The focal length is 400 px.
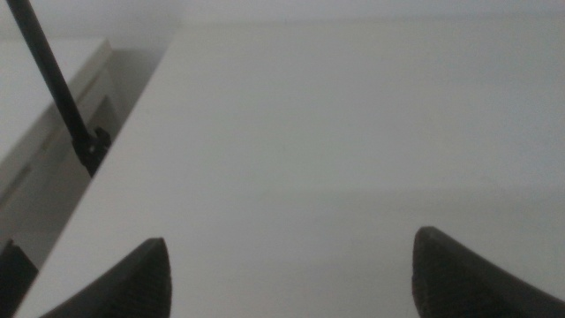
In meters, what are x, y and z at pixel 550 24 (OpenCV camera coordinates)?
(0.345, -0.179, 0.523)

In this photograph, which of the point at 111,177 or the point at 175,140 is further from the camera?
the point at 175,140

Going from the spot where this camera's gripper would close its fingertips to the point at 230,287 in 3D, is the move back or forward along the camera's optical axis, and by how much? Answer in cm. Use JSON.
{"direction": "forward", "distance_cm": 14.0}

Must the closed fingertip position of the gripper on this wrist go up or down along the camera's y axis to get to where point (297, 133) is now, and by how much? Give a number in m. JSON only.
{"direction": "up", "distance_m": 0.055}

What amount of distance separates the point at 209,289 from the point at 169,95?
0.268m

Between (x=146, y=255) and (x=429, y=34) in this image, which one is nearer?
(x=146, y=255)

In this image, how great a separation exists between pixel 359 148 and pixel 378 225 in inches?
3.54

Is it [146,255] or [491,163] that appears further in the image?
[491,163]

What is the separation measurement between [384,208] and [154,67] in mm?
503

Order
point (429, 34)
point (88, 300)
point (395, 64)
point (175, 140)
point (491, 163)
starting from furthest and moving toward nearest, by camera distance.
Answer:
point (429, 34)
point (395, 64)
point (175, 140)
point (491, 163)
point (88, 300)

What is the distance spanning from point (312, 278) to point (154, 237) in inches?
4.81

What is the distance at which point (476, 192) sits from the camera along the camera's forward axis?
0.307m

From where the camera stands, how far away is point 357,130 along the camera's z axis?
0.380 m

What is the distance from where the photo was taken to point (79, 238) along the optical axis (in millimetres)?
301

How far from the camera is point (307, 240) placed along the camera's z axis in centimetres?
28.3

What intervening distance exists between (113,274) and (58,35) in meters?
0.666

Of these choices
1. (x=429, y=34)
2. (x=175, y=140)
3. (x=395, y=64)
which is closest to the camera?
(x=175, y=140)

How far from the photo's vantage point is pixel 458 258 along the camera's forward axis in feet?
0.306

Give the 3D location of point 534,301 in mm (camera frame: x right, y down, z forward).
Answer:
(47, 27, 75)

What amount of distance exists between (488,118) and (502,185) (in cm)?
9.0

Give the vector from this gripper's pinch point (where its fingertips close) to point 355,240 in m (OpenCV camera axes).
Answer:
(0.044, 0.027, 0.161)

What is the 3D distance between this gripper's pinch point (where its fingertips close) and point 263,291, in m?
0.148

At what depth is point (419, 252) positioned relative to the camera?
4.42 inches

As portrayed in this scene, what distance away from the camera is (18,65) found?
543 millimetres

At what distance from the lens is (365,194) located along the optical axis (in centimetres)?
31.3

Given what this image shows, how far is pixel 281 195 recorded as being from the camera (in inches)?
12.56

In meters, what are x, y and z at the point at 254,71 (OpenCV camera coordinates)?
(-0.039, -0.109, 0.489)
